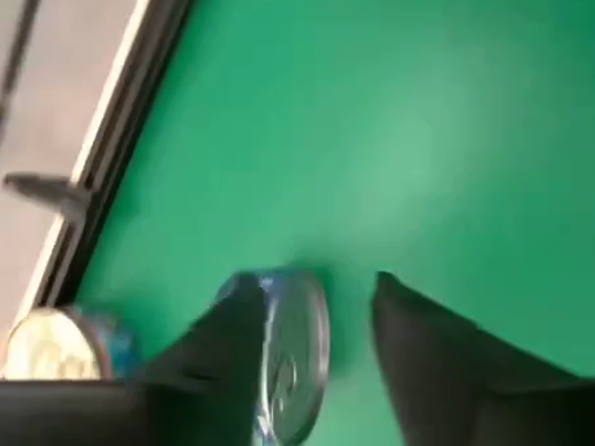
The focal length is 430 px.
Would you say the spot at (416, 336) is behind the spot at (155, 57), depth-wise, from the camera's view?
Nope
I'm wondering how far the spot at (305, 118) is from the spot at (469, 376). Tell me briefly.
21.2 cm or so.
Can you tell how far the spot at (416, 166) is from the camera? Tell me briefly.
I'd say 23.6 cm.
